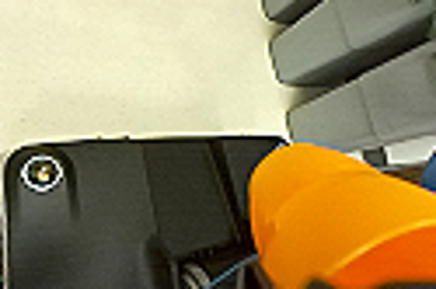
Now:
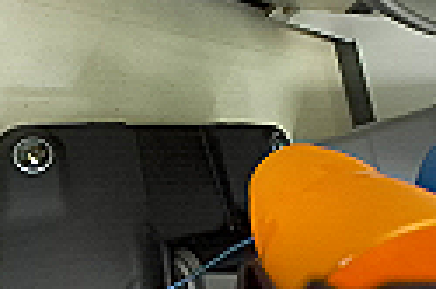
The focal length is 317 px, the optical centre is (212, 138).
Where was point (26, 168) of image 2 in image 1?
[35, 186]
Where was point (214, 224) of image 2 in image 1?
[221, 237]
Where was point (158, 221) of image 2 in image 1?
[166, 235]
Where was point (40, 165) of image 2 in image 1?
[48, 182]
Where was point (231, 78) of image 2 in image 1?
[234, 88]
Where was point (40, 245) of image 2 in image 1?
[49, 263]
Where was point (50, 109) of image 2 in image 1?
[56, 124]
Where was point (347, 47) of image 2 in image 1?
hidden
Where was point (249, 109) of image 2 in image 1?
[252, 119]
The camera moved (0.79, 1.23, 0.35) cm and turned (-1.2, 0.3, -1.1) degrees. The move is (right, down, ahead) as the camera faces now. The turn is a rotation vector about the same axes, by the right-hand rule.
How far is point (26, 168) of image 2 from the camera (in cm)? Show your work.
Match in image 1: (35, 186)
Lens distortion: small
Without the rotation = (35, 186) rotated by (1.2, -0.3, 1.1) degrees = (32, 176)
Shift in y = 176 - 168 = 8 px, too small to triangulate
Depth by eye ≈ 46.9 cm
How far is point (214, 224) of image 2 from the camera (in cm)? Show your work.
Match in image 1: (221, 237)
Lens distortion: small
Without the rotation = (221, 237) rotated by (1.2, -0.3, 1.1) degrees = (217, 230)
Shift in y = 230 - 224 = 6 px, too small to triangulate
Depth by eye ≈ 63.3 cm
